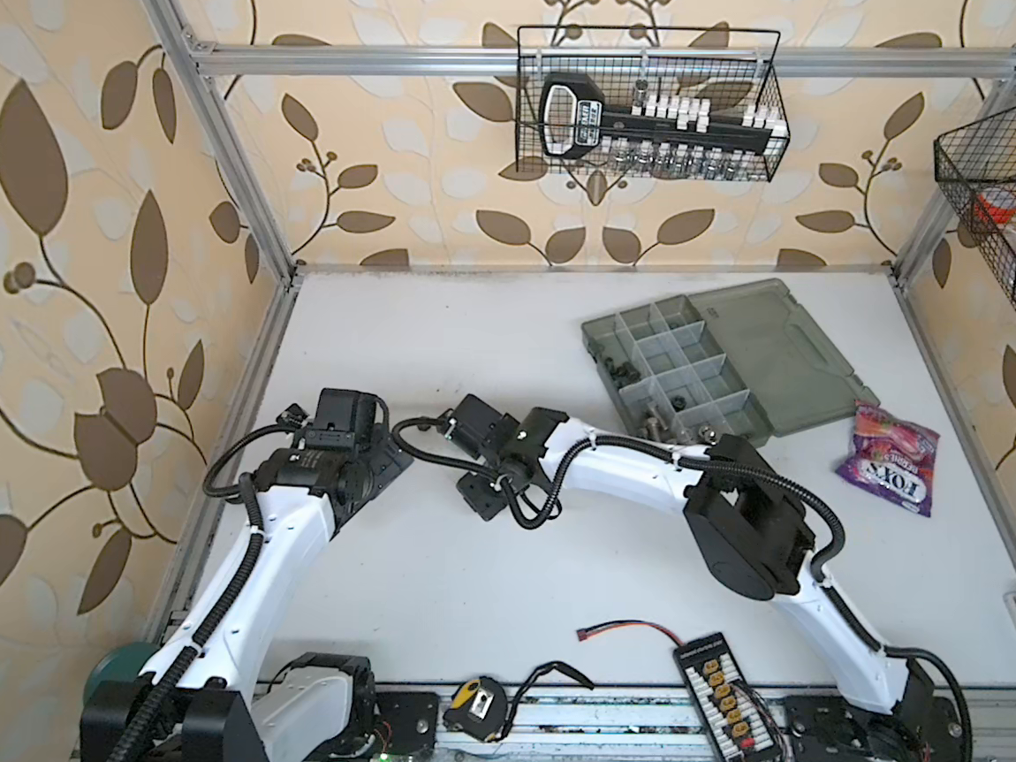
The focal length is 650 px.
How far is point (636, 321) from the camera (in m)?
1.12
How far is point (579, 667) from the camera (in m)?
0.80
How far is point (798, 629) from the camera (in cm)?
62.3
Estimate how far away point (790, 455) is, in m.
0.98
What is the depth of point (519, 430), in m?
0.72
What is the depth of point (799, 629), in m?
0.62
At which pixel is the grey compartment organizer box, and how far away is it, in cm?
(753, 354), 109.0 cm
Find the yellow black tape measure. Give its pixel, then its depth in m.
(477, 697), 0.750 m
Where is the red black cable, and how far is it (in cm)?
(590, 629), 82.7 cm
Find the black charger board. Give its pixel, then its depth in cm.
(708, 664), 77.9 cm
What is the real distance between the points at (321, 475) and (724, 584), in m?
0.38
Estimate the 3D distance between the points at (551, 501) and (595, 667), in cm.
30.5
